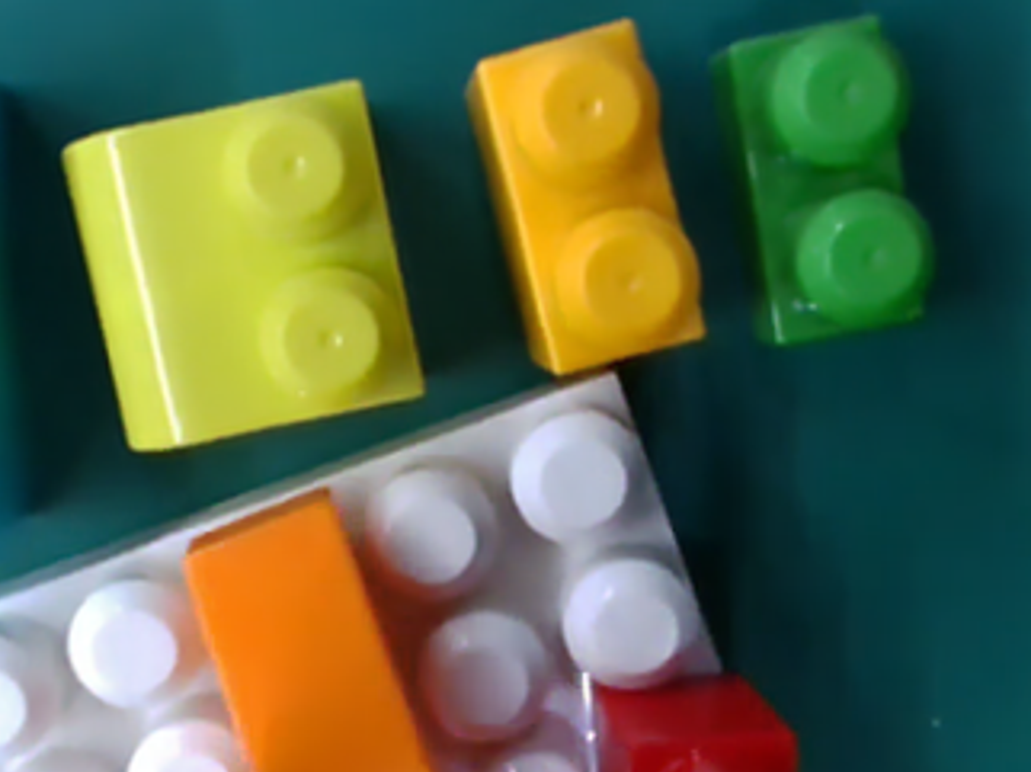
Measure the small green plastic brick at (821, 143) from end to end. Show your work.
True span: about 6.0 cm
Endpoints: (802, 31), (853, 331)
Apparent span = sqrt((853 - 802)^2 + (331 - 31)^2) = 304 px
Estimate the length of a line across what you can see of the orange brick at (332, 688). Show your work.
True span: about 3.1 cm
Endpoints: (238, 723), (392, 667)
Apparent span = sqrt((392 - 238)^2 + (723 - 667)^2) = 164 px
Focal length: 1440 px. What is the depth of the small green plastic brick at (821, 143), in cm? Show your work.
Distance from the camera = focal length * true span / apparent span = 1440 * 6.0 / 304 = 28.4 cm
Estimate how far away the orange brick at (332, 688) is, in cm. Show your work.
Distance from the camera = focal length * true span / apparent span = 1440 * 3.1 / 164 = 27.2 cm
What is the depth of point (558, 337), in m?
0.28
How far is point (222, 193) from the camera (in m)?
0.28
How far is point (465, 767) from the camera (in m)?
0.30
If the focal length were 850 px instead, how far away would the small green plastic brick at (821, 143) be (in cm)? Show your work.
Distance from the camera = focal length * true span / apparent span = 850 * 6.0 / 304 = 16.8 cm
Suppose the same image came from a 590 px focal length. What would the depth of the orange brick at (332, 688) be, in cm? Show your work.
Distance from the camera = focal length * true span / apparent span = 590 * 3.1 / 164 = 11.2 cm
